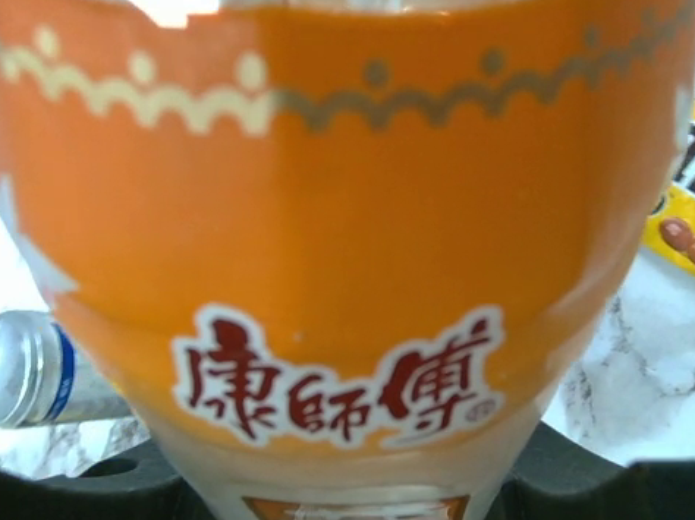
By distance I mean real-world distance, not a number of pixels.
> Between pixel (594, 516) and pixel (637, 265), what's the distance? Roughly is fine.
0.23m
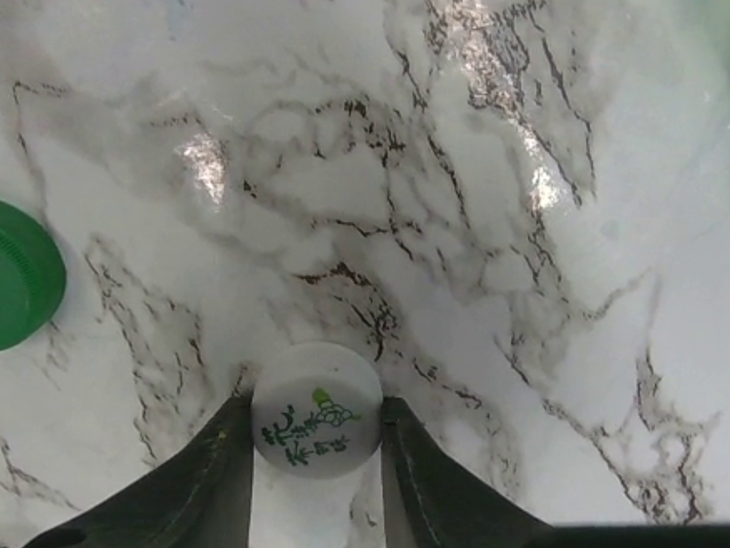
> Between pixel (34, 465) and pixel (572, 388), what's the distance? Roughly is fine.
0.13m
